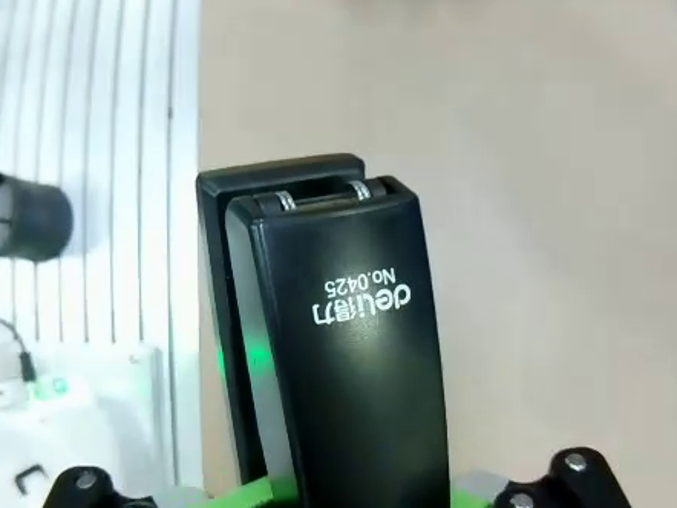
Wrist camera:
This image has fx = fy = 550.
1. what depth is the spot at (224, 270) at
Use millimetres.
Maybe 131 millimetres.
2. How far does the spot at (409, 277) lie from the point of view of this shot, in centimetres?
That's 10.4 centimetres.
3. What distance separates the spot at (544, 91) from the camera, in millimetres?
Somewhere near 339 millimetres.
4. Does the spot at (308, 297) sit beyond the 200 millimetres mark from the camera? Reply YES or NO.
NO
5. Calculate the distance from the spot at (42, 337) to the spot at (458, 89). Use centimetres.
Approximately 44.1 centimetres.
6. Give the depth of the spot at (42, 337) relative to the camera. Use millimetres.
The spot at (42, 337) sits about 494 millimetres away.
